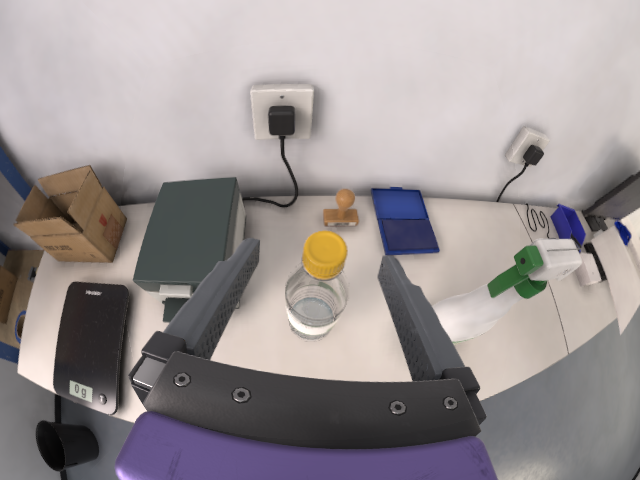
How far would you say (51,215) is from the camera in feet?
1.065

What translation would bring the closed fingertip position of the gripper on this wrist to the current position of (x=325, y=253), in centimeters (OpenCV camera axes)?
(0.4, -0.3, 0.5)

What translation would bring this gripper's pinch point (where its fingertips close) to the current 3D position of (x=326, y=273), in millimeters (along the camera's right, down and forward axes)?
(4, 11, 7)

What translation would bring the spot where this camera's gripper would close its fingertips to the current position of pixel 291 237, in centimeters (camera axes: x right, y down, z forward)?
(-4.9, -1.7, 26.4)

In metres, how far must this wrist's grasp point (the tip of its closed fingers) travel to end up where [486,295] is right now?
0.179

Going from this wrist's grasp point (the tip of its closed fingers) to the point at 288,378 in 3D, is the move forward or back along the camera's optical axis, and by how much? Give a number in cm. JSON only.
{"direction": "back", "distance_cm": 11.2}

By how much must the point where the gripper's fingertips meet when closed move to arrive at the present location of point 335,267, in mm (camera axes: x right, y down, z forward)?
(10, 6, 3)

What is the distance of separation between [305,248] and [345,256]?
0.028 metres

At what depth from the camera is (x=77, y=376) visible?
23.6 centimetres

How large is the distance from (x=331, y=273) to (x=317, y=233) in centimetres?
3.0

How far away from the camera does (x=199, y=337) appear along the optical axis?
7.6 cm

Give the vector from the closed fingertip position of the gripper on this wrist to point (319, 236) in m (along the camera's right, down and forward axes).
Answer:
(-0.001, -0.015, 0.012)

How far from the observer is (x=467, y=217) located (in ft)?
1.627

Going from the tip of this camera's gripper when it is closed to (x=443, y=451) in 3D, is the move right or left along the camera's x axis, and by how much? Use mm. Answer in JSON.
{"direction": "right", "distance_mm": 26}

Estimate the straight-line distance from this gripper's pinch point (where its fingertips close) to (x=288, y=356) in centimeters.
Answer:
22.4

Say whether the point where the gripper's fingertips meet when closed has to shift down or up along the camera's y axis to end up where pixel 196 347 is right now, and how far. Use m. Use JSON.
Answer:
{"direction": "down", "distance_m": 0.023}

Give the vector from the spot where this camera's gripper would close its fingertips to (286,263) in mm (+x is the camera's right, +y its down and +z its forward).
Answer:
(-54, 25, 238)

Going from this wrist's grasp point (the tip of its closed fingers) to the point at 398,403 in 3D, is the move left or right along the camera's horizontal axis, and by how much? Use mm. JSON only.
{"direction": "right", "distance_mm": 19}

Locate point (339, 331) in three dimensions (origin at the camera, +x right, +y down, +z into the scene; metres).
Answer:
(0.028, 0.133, 0.354)

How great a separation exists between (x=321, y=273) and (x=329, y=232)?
3.0 centimetres
